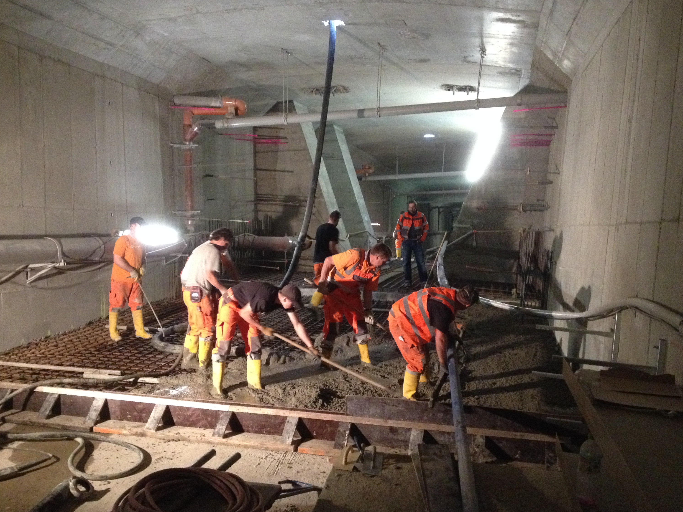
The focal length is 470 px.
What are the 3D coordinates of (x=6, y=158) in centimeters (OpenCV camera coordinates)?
(-443, -128, 627)

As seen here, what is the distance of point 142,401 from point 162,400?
8.7 inches

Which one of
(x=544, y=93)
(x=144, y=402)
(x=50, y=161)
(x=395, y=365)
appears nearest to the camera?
(x=144, y=402)

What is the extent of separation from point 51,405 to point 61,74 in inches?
200

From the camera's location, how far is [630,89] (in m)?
3.99

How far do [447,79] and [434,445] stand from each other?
8.49 meters

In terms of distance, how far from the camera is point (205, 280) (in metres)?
5.39

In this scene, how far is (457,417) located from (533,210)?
7585mm

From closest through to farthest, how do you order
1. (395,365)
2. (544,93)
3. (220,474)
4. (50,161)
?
1. (220,474)
2. (395,365)
3. (50,161)
4. (544,93)

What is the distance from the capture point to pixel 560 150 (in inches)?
325

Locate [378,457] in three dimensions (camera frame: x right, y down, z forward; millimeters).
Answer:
(267, 1467, 3409)

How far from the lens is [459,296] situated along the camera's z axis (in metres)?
4.19

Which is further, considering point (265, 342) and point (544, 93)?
point (544, 93)

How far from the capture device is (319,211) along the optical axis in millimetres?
12713

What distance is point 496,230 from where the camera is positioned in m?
9.97

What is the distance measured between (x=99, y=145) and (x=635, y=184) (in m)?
7.69

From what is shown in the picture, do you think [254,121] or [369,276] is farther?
[254,121]

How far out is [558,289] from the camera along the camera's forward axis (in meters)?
6.89

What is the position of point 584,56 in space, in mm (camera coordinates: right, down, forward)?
(3216, -2639, 6177)

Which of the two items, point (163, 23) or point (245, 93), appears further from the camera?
point (245, 93)

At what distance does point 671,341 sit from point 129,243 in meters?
6.15

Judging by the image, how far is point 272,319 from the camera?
779 cm

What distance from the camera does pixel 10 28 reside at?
6.30 metres
